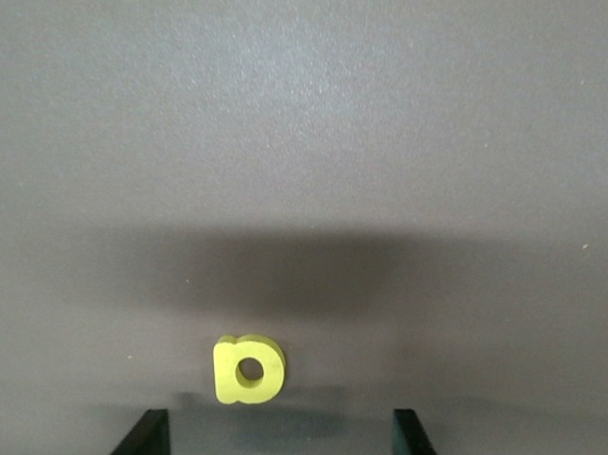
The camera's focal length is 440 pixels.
[request] How far away from the fingertips is the yellow letter? (in centimeters) Number only.
[reply] 2.3
